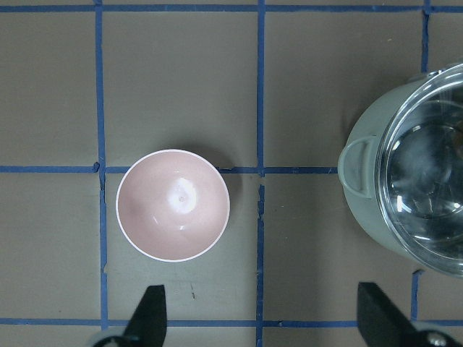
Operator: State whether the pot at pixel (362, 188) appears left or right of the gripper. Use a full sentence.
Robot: Relative to my fingers, the pot at pixel (362, 188) is on my right.
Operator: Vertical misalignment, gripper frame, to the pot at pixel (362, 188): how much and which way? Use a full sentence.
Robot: In the wrist view, the vertical jog that puts the tool tip in line with the pot at pixel (362, 188) is 0.015 m up.
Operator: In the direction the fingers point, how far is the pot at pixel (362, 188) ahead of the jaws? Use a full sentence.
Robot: Depth-wise, along the approach, the pot at pixel (362, 188) lies in front of the fingers by 0.246 m.
